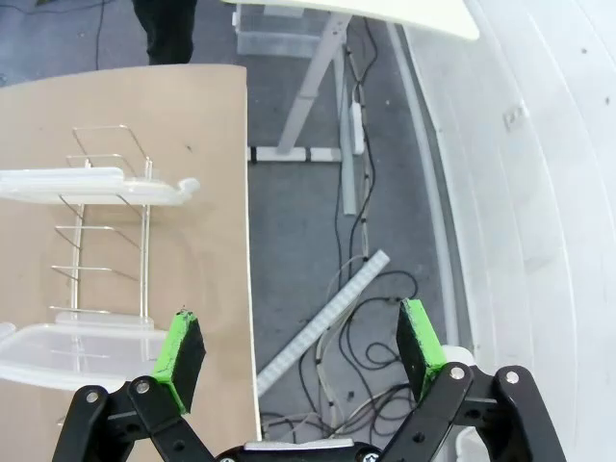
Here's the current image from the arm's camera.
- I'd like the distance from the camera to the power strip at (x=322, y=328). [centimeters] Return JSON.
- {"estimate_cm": 129.4}
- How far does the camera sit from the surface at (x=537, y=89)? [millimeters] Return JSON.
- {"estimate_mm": 960}
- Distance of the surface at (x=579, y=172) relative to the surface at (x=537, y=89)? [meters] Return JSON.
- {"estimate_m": 0.344}
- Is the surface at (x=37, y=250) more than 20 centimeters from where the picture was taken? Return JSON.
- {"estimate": true}
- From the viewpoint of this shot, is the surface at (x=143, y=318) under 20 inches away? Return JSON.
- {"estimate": true}
